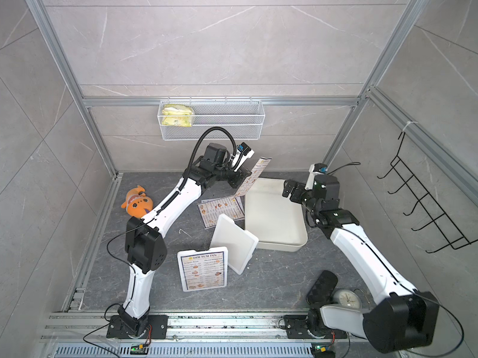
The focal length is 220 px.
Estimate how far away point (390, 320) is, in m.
0.393
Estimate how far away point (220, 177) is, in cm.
70.8
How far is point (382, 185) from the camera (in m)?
0.860
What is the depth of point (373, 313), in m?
0.428
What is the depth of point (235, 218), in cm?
103.5
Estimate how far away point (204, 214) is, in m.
1.054
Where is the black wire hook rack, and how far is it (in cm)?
(398, 163), 77.3 cm
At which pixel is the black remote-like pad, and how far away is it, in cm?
(323, 290), 80.5 cm
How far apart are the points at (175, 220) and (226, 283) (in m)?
0.403
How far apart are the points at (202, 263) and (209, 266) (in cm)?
3.2
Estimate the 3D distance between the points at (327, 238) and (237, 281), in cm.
41.2
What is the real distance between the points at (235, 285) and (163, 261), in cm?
38.9
